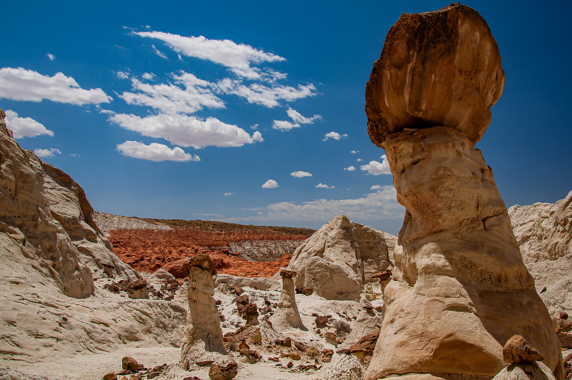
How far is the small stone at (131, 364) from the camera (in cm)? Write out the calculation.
Edges: (121, 365), (139, 365)
Physical span ~ 29.6 cm
Apparent span = 139 - 121 = 18 px
Focal length ~ 320 px
Distance = focal length * physical span / apparent span = 320 * 29.6 / 18 = 526.2 cm
